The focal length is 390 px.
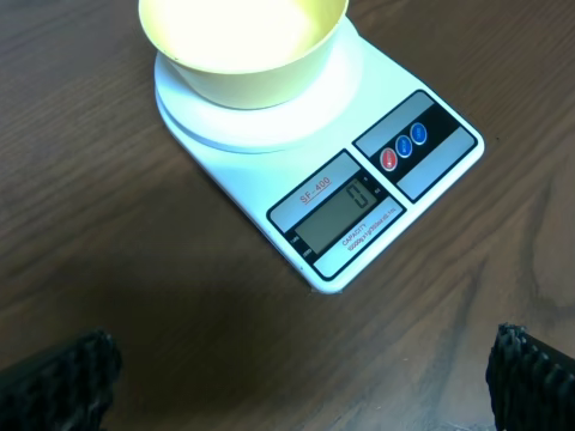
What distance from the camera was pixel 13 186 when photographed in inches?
10.83

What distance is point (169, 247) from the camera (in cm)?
24.9

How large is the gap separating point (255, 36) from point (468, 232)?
186mm

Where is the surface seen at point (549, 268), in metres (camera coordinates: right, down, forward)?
(0.159, 0.032, 0.227)

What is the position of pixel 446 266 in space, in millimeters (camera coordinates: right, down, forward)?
(97, 31, 232)

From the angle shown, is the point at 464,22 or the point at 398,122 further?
the point at 464,22

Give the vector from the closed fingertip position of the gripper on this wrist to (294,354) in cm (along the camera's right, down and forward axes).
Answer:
(0.0, 4.4, 12.2)

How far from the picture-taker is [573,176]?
25.1 centimetres

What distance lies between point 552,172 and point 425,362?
0.516ft

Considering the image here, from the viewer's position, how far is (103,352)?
93 millimetres

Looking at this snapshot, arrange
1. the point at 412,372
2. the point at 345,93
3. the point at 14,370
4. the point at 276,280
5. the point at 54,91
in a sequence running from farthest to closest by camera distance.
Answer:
1. the point at 54,91
2. the point at 345,93
3. the point at 276,280
4. the point at 412,372
5. the point at 14,370

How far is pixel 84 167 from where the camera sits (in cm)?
27.8

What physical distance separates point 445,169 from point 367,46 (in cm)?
11.0

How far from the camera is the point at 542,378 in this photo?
2.92 inches

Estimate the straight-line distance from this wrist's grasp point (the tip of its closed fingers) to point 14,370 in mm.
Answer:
58

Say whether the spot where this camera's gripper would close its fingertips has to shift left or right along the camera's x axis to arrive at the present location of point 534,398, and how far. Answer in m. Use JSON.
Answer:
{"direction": "right", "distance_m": 0.047}

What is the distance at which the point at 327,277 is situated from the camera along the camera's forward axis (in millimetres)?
219

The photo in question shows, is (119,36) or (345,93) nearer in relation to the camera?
(345,93)

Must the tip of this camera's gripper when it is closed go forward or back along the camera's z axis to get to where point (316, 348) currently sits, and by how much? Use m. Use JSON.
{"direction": "forward", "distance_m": 0.122}

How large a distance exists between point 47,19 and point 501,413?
0.424 meters

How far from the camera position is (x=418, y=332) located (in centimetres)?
21.7

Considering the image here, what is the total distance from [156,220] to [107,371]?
17.1cm

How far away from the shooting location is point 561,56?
29.5 cm

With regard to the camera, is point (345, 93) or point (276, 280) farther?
point (345, 93)

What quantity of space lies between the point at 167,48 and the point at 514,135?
0.238 meters

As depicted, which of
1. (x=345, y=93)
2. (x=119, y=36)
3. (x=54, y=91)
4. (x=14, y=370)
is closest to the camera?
(x=14, y=370)

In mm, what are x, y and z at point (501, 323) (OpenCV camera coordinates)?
(122, 62, 215)
